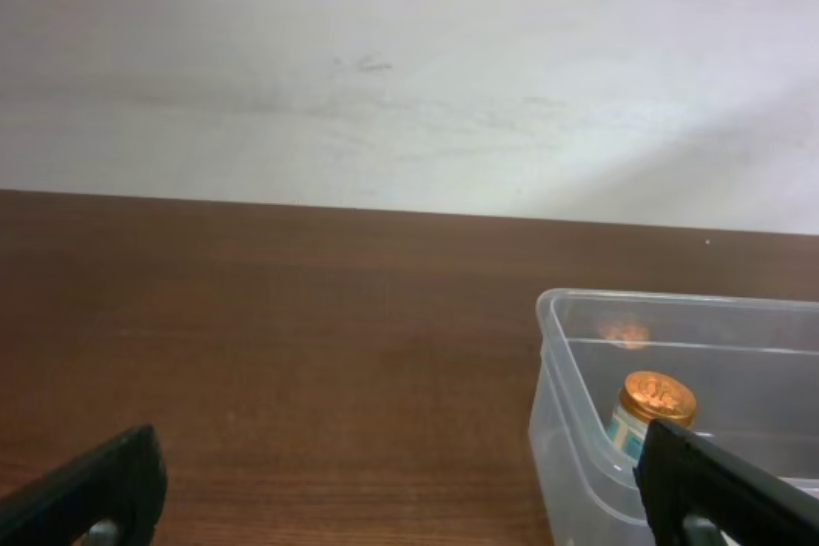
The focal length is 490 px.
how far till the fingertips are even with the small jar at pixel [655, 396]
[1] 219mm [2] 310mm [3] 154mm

3

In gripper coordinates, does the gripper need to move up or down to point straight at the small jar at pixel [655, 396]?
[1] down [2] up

1

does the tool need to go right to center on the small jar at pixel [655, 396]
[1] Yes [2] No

1

